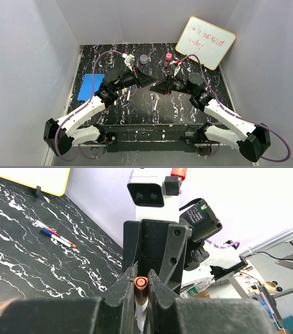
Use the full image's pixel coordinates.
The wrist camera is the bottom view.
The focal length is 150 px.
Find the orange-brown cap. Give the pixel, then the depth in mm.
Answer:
(140, 286), 122 mm

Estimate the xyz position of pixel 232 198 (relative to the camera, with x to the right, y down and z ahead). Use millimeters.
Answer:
(343, -210, 604)

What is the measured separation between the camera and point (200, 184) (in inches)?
23.43

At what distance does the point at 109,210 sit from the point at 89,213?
3.91 inches

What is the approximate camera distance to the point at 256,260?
2.068 m

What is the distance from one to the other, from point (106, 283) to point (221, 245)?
15.96 inches

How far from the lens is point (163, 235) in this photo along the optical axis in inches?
7.47

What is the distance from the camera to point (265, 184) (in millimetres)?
562

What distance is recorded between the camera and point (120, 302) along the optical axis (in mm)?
64

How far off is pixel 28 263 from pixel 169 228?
1.334 feet

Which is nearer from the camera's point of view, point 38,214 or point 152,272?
point 152,272

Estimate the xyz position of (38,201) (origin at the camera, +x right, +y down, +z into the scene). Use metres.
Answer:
(-0.384, -0.174, 0.523)

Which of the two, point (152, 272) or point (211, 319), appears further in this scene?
point (152, 272)

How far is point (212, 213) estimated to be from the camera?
0.232m

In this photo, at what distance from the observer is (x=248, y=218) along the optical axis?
0.632 m

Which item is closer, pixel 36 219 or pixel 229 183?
pixel 36 219

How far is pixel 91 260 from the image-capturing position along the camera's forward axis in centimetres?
56.2

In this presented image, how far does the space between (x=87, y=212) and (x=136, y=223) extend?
598 mm
